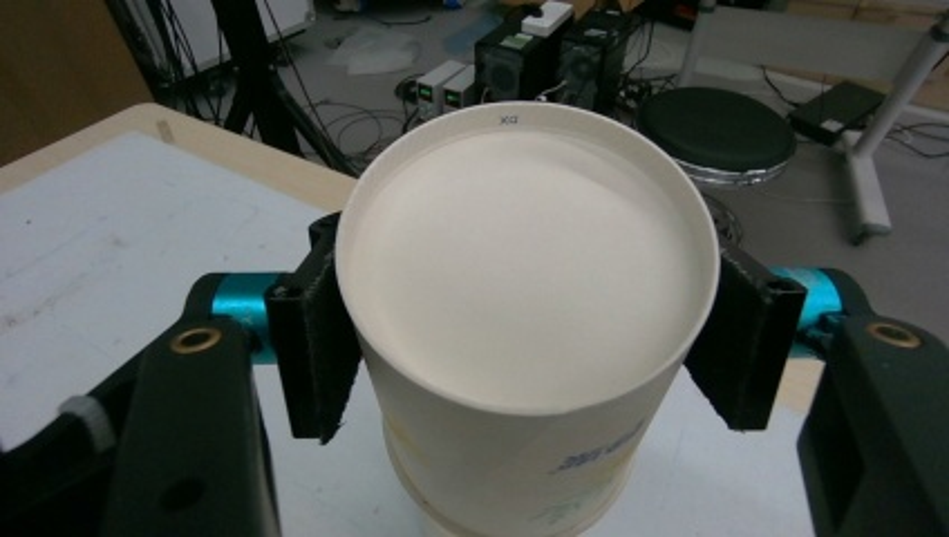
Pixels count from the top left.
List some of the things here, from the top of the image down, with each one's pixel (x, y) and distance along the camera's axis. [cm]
white metal stand: [847, 48]; 137.0 cm
black power supply box: [592, 54]; 150.4 cm
black power supply box: [513, 63]; 142.7 cm
black tripod: [260, 95]; 134.5 cm
black power supply box: [824, 117]; 173.0 cm
black round stool: [726, 137]; 93.6 cm

